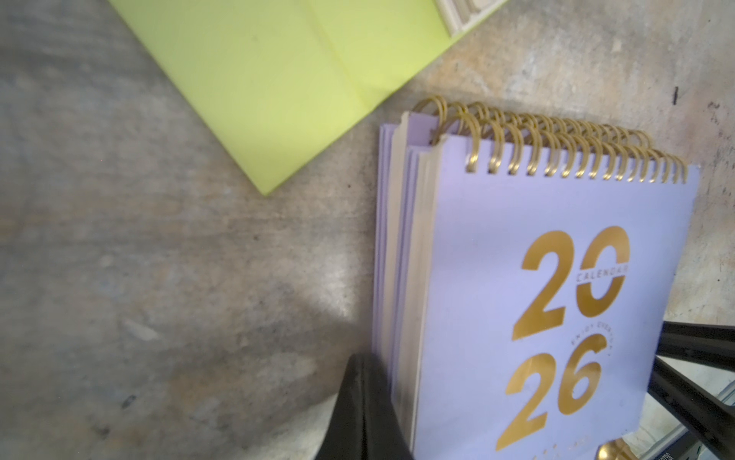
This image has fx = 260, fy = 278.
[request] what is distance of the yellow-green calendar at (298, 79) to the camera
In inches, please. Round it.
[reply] about 3 inches
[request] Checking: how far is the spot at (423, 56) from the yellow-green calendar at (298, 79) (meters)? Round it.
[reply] about 0.04 meters
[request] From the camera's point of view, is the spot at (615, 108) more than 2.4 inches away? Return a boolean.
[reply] true
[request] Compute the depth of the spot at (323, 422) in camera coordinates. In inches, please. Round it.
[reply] about 4 inches
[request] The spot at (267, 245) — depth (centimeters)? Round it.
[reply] about 8 centimeters
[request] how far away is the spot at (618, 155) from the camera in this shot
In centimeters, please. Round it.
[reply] about 10 centimeters
